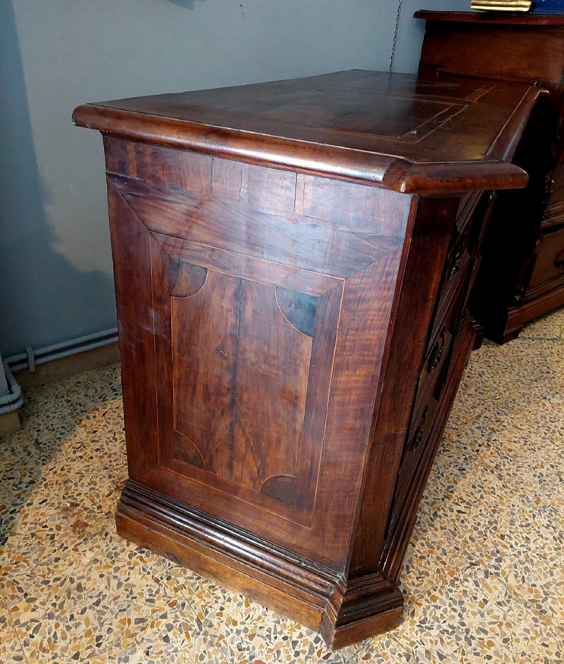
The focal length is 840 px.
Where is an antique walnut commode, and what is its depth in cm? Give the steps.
Location: (296, 322)
Edges: (261, 601), (332, 75)
Apparent size = sqrt((332 - 261)^2 + (601 - 75)^2) = 531 px
True size ≈ 98.0 cm
Distance from the camera = focal length * true size / apparent size = 840 * 98.0 / 531 = 155.0 cm
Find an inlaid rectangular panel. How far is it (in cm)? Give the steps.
Location: (244, 374)
Edges: (208, 249), (274, 510)
Apparent size = sqrt((274 - 208)^2 + (510 - 249)^2) = 269 px
True size ≈ 50.7 cm
Distance from the camera = focal length * true size / apparent size = 840 * 50.7 / 269 = 158.3 cm
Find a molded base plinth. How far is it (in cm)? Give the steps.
Location: (261, 568)
Edges: (117, 506), (396, 625)
Apparent size = sqrt((396 - 117)^2 + (625 - 506)^2) = 303 px
True size ≈ 61.7 cm
Distance from the camera = focal length * true size / apparent size = 840 * 61.7 / 303 = 171.0 cm
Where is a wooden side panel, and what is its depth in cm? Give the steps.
Location: (258, 340)
Edges: (228, 164), (298, 552)
Apparent size = sqrt((298 - 228)^2 + (552 - 164)^2) = 394 px
True size ≈ 71.8 cm
Distance from the camera = focal length * true size / apparent size = 840 * 71.8 / 394 = 153.1 cm
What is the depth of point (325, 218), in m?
1.374
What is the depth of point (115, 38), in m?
2.127
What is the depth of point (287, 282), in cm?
145.6
